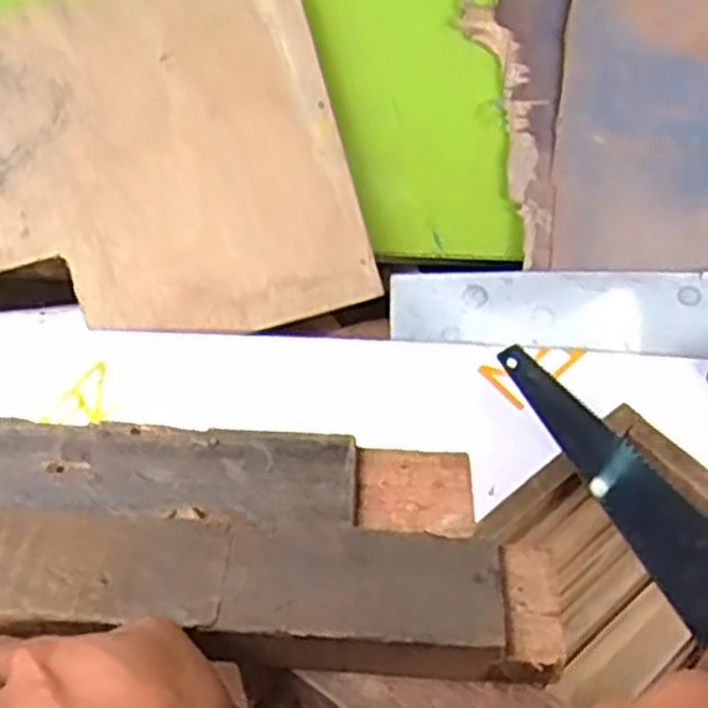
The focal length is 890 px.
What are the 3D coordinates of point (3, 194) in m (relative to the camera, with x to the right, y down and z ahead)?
(-0.381, -0.173, 0.950)

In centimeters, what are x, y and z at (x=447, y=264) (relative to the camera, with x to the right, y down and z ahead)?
(10.6, -10.2, 101.1)

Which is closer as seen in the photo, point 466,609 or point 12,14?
point 466,609

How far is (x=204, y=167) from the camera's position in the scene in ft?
3.078

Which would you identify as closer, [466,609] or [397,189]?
[466,609]

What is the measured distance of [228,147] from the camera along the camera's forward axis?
935mm

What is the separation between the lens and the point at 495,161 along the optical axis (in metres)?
0.974

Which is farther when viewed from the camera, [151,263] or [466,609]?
[151,263]

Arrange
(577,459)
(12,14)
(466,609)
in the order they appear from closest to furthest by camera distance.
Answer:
(466,609)
(577,459)
(12,14)

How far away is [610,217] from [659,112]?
0.392ft

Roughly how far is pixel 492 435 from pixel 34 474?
1.775 feet

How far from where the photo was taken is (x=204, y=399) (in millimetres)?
920

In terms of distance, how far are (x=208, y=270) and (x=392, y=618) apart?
2.056 feet

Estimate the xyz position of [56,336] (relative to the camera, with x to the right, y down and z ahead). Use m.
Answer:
(-0.332, -0.020, 0.979)

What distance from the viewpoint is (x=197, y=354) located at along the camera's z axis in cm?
94.1

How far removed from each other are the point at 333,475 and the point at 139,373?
531 millimetres

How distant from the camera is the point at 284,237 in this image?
95.2cm

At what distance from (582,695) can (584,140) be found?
559 mm

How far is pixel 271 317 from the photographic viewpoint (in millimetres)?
976

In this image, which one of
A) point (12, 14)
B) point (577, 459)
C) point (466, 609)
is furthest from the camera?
point (12, 14)

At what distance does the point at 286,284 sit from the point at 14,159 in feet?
1.058

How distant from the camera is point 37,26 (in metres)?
0.904

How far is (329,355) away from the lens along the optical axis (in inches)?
36.89
